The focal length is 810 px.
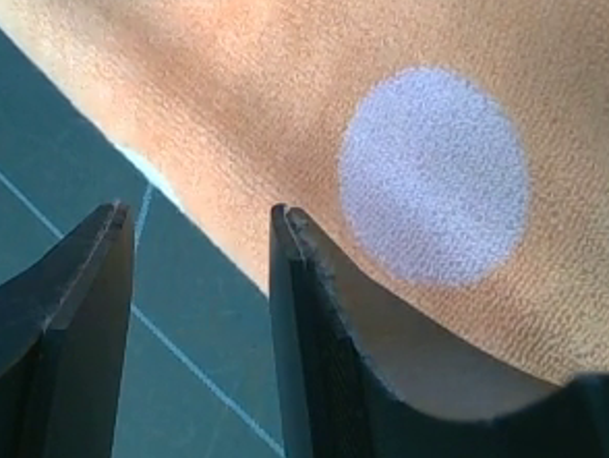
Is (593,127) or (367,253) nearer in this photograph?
(593,127)

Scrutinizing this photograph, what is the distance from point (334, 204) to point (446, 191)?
1.04 inches

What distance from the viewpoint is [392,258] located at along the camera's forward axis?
175 mm

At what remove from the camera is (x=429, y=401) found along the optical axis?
2.66 inches

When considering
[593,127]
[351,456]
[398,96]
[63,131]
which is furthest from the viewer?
[63,131]

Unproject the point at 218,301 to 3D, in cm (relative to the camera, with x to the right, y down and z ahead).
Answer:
(-2.6, 2.1, 24.7)

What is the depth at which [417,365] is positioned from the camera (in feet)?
0.27

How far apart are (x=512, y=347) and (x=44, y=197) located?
7.40 inches

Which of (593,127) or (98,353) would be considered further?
(593,127)

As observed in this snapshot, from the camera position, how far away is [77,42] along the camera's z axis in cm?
20.6

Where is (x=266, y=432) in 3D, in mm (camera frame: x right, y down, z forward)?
(-12, 60, 250)

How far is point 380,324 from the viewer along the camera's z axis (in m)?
0.09

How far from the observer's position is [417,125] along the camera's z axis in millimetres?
166

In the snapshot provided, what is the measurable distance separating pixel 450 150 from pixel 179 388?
145 mm

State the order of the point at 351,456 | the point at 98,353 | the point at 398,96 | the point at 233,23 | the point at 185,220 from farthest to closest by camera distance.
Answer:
the point at 185,220, the point at 233,23, the point at 398,96, the point at 98,353, the point at 351,456

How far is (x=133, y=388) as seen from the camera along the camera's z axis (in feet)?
0.94

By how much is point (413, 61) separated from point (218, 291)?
0.11 m

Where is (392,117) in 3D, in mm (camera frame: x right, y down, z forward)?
(18, -23, 169)

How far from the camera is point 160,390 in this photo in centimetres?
27.7

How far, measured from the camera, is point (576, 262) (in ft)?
0.50

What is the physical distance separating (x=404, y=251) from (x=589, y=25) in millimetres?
58

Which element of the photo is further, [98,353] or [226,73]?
[226,73]
